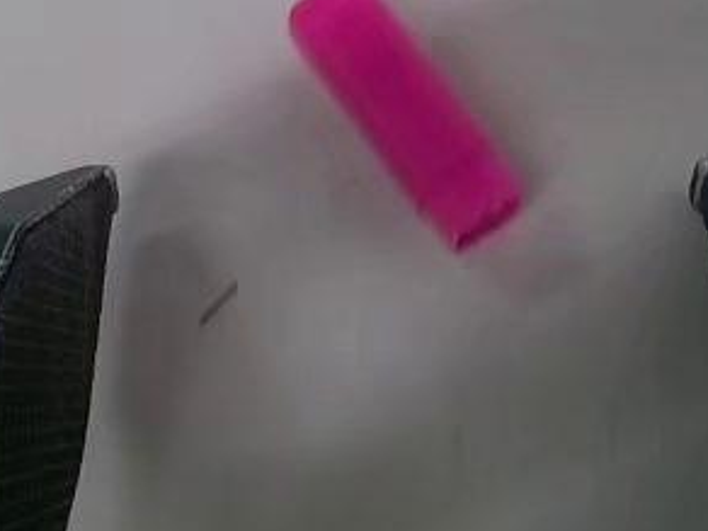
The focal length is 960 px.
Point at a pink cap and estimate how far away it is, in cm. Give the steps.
Location: (398, 98)
Endpoints: (368, 137), (444, 81)
Size in pixels = √((444 - 368)² + (137 - 81)²) = 94 px
Actual size ≈ 1.0 cm
Depth = focal length × actual size / size in pixels = 960 × 1.0 / 94 = 10.2 cm
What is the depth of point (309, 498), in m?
0.100
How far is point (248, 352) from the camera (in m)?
0.108
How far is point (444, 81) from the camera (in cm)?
11.4
